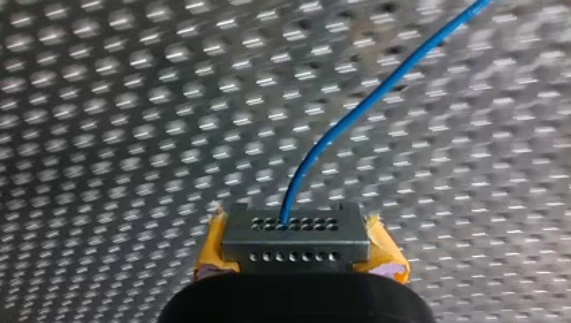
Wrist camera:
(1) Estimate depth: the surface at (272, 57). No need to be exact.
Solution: 20 centimeters
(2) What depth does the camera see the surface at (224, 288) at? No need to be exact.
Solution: 8 centimeters
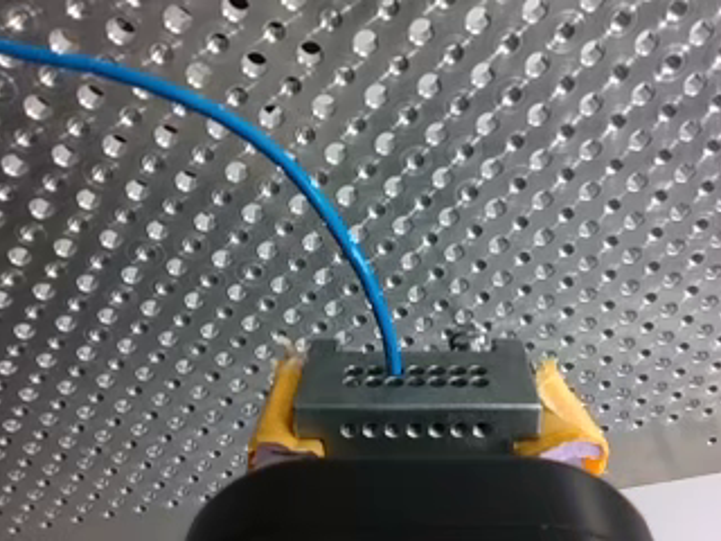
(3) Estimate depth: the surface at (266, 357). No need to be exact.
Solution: 34 centimeters
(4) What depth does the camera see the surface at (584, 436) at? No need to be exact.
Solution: 11 centimeters
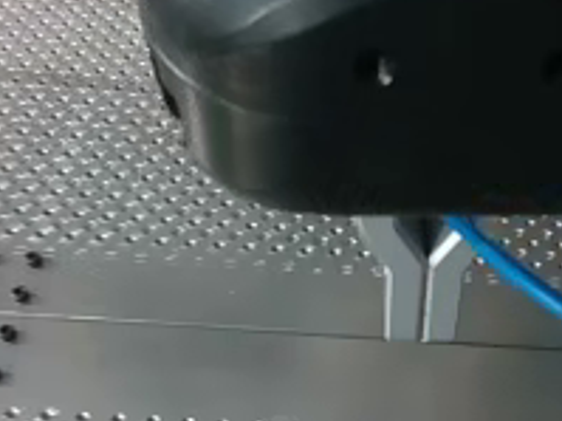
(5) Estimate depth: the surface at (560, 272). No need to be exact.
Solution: 58 centimeters
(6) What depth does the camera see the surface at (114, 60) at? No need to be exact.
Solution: 74 centimeters
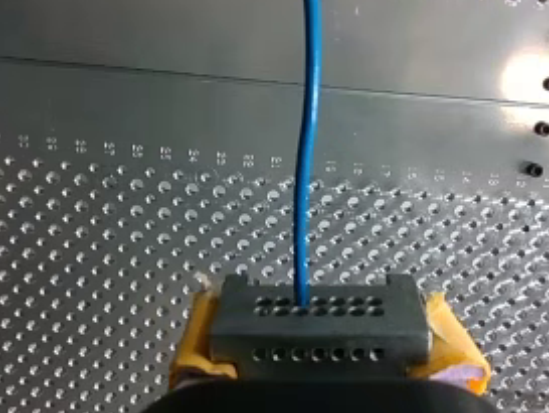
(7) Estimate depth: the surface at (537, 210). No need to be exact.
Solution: 44 centimeters
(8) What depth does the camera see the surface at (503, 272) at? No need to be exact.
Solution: 46 centimeters
